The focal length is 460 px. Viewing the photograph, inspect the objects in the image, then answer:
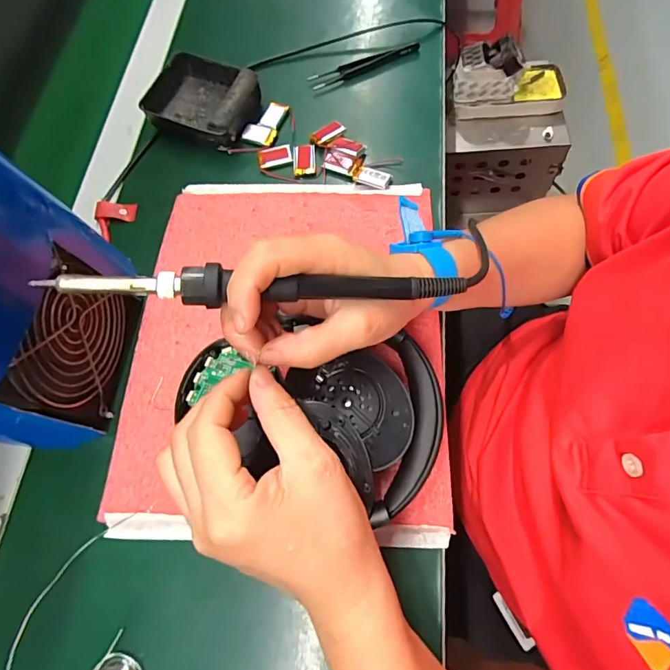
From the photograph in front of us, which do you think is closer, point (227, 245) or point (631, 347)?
point (631, 347)

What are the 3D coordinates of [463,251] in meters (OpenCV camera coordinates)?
(0.090, -0.059, 0.309)

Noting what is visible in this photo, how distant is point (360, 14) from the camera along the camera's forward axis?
48.1cm

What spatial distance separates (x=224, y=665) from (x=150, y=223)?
0.34 m

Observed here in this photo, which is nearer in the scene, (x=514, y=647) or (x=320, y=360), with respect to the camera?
(x=320, y=360)

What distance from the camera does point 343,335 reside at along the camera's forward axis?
24.3 cm

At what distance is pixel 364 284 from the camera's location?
24.0 cm

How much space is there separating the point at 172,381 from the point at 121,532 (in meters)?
0.10

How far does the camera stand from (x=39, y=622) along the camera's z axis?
1.016ft

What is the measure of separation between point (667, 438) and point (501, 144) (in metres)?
0.49

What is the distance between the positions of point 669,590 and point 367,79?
461 mm

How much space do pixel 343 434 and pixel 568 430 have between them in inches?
5.71

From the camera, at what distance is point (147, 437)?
338 millimetres

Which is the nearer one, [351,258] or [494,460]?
[351,258]

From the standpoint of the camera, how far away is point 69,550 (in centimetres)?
34.6

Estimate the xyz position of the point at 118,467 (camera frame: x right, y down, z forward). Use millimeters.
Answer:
(-149, 90, 333)

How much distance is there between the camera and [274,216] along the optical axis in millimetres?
389

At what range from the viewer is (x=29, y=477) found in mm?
352

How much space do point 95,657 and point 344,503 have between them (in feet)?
0.68

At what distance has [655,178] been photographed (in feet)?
0.91

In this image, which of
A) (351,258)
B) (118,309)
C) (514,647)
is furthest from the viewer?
(514,647)

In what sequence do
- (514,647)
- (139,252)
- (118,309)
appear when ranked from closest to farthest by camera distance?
(118,309) < (139,252) < (514,647)

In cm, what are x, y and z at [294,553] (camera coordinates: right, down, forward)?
(-1.7, 9.3, 20.7)
